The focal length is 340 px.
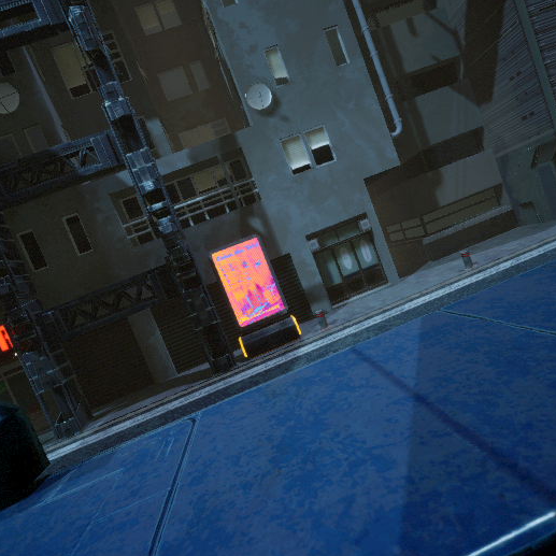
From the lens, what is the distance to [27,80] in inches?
442

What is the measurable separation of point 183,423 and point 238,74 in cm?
1274

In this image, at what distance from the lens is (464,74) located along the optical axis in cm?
1425

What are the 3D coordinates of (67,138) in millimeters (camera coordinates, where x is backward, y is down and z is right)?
(-12293, -4875, -7346)

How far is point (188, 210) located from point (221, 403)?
468 inches

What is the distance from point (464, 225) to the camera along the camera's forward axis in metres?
14.2

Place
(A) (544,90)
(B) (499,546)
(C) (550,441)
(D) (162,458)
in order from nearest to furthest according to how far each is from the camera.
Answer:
(B) (499,546)
(C) (550,441)
(D) (162,458)
(A) (544,90)

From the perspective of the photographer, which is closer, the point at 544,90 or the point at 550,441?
the point at 550,441

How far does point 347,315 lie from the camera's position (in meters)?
10.8

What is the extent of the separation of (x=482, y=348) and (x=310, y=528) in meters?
0.84

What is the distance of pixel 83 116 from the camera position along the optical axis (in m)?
12.8

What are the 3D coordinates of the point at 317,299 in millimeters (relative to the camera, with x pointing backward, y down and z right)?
(-12239, 778, 1439)

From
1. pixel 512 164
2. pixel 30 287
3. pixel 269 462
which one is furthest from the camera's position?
pixel 512 164

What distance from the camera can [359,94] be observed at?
12.2 meters

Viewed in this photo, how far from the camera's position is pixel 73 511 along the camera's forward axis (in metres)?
1.18

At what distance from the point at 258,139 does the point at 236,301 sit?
5657 millimetres

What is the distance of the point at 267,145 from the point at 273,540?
12.3m

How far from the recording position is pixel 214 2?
11.7m

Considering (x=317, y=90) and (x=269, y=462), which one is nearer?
(x=269, y=462)

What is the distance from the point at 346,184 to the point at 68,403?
11.0 m

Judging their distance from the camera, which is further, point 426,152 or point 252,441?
point 426,152

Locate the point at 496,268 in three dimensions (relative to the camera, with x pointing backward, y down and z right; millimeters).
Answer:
(-9687, -269, 6254)

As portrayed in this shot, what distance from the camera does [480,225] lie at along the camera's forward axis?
1422cm
